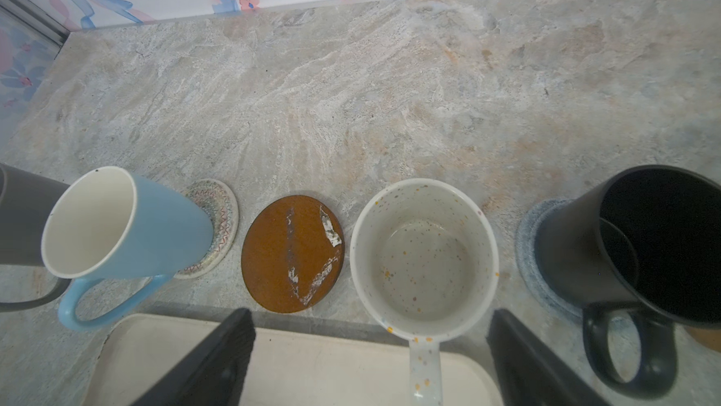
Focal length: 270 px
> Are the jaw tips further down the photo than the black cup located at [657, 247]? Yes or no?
Yes.
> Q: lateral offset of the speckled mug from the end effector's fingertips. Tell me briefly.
It's 51mm to the right.
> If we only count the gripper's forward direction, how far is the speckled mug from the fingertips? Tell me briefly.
136mm from the fingertips.
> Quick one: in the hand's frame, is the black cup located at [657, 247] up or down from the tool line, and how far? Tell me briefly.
Go 57mm down.
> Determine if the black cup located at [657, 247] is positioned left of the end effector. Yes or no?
No.
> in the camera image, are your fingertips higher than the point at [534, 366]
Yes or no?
Yes.
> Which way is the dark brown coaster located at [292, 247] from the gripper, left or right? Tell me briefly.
Should be left.
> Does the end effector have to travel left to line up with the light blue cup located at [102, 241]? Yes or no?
Yes.
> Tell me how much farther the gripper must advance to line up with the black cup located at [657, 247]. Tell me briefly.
96mm or so.
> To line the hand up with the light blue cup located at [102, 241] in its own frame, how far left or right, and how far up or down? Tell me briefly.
It's 245mm to the left and 84mm down.
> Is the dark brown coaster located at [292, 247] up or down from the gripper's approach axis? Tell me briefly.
The gripper should go down.
